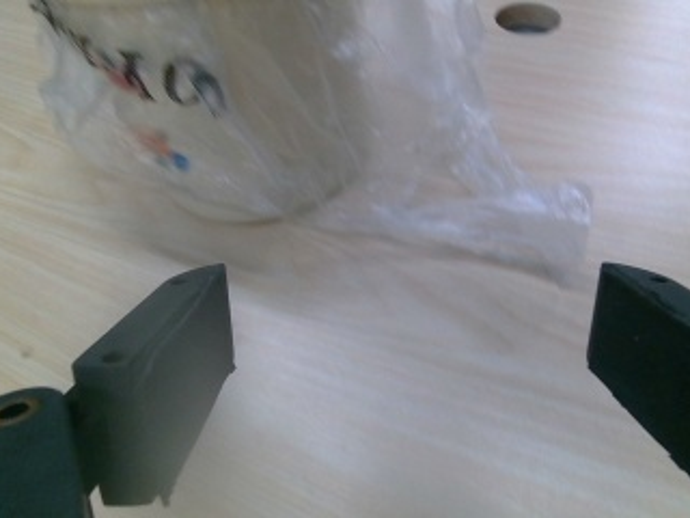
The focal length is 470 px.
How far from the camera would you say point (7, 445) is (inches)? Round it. about 2 in
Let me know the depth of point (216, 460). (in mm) about 189 mm
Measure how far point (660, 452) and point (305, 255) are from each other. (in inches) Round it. about 7 in
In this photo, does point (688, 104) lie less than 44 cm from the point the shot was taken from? yes
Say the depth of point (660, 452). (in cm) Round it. about 17 cm
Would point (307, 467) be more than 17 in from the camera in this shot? no
